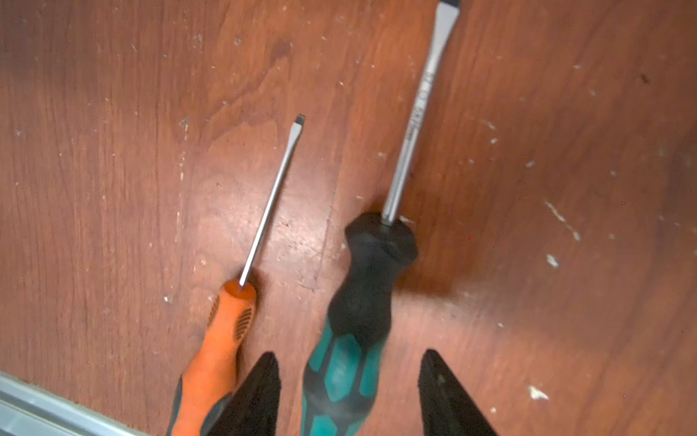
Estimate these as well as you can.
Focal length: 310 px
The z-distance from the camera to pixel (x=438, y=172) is 12 cm.
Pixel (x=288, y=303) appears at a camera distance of 14 cm.
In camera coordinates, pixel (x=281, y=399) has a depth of 16 cm.
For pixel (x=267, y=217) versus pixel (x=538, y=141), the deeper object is pixel (x=267, y=217).
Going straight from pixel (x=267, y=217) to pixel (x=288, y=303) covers 4 cm.
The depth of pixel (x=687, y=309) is 11 cm.
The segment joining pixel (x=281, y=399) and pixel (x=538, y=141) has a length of 16 cm.
